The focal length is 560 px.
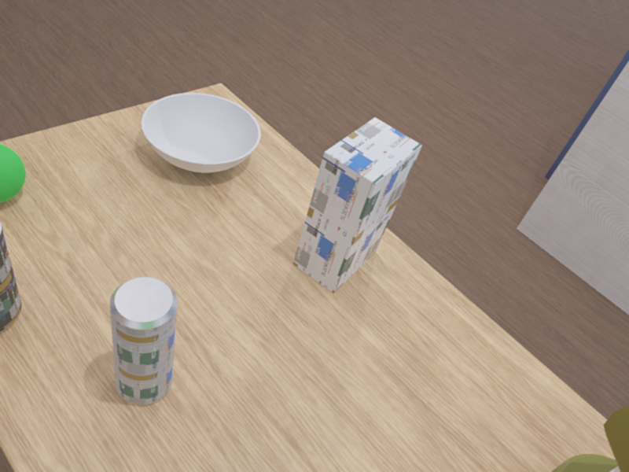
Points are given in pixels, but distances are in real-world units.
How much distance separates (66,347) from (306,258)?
0.277m

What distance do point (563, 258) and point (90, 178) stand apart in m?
1.629

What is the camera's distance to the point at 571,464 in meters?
0.544

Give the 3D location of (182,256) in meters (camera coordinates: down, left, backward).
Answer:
(0.024, 0.158, -0.665)

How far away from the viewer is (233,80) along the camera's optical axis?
7.389 feet

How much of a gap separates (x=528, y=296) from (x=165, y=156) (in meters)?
1.382

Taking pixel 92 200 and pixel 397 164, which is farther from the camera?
pixel 92 200

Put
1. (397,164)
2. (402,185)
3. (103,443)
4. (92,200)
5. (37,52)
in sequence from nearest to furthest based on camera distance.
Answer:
(103,443) < (397,164) < (402,185) < (92,200) < (37,52)

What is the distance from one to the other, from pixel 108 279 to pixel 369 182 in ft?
1.007

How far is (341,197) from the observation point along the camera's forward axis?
1.923ft

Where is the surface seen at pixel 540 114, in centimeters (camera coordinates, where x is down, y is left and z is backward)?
(-56.8, -105.7, -261.1)

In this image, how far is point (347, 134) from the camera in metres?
2.162

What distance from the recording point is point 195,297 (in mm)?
628

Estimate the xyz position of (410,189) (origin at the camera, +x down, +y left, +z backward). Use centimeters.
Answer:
(-16.8, -34.6, -200.8)

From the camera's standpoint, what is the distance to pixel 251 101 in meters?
2.175

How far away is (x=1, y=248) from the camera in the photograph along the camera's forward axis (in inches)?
19.37

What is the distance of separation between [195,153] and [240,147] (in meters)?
0.064

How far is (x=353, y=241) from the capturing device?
0.609 m

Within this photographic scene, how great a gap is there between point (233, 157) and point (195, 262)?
19.8 cm

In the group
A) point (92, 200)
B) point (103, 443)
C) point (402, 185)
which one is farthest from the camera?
point (92, 200)

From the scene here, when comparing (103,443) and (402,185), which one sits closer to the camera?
(103,443)

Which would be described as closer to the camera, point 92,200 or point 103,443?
point 103,443

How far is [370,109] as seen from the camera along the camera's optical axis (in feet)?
7.616
